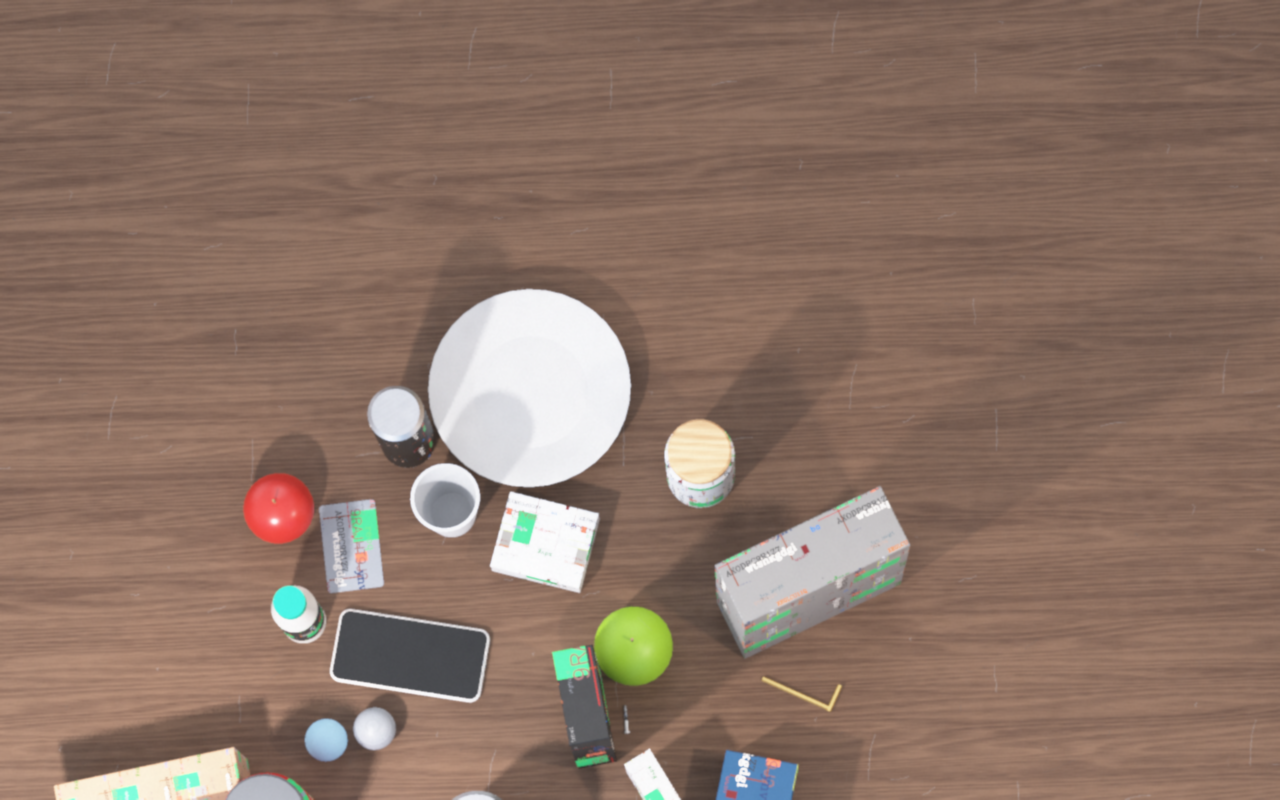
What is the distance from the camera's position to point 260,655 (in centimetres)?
345.7

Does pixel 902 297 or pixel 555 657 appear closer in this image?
pixel 555 657

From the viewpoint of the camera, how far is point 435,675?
3440mm

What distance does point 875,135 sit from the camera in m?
3.551

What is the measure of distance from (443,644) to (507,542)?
11.5cm

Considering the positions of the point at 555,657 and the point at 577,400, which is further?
the point at 577,400

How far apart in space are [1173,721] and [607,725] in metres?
0.560

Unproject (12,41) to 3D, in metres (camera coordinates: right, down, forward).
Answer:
(-0.626, -0.358, 3.599)

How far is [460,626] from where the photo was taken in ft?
11.320

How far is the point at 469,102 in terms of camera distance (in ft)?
11.716

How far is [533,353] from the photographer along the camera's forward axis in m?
3.510

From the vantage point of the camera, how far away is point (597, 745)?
3283mm

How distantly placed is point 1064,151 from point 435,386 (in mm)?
659

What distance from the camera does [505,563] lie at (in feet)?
11.287

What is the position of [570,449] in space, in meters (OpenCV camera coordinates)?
(-0.067, 0.048, 3.481)

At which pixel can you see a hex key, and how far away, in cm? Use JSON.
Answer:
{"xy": [804, 696], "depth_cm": 342.9}

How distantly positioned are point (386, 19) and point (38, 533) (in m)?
0.614

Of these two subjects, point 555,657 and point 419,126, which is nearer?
point 555,657
